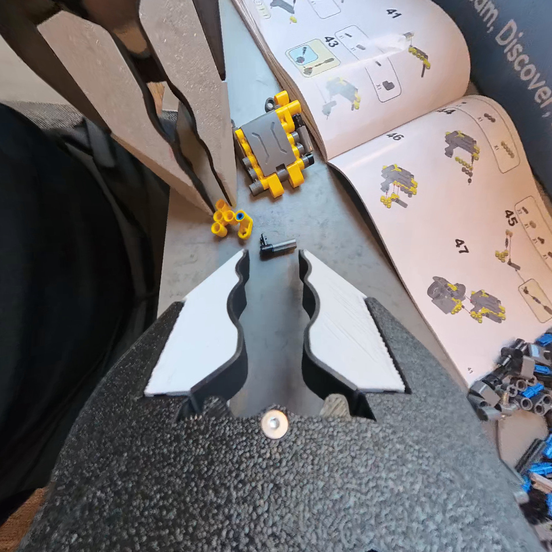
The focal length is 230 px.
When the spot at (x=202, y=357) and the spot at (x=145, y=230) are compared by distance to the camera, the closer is the spot at (x=202, y=357).
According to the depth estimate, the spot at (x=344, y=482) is 4.3cm from the camera.
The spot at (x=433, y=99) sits 17.5cm from the camera.
